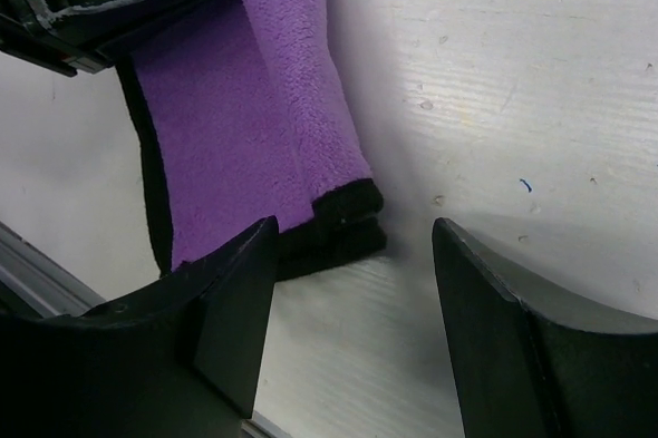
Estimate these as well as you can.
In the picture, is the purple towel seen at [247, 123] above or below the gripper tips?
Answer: above
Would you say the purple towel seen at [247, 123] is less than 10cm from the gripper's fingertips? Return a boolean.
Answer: true
